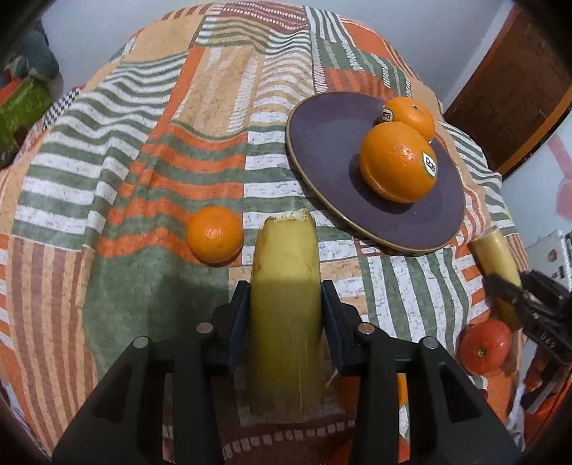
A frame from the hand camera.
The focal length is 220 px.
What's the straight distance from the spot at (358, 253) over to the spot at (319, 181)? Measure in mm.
Best guess: 56 mm.
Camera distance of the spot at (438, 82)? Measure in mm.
Looks like 1249 mm.
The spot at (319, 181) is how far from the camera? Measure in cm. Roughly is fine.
About 15 cm.
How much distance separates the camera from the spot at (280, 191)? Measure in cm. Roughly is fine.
Looks like 16 cm.
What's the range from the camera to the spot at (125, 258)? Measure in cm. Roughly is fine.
It's about 11 cm away.
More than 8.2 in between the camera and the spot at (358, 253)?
no
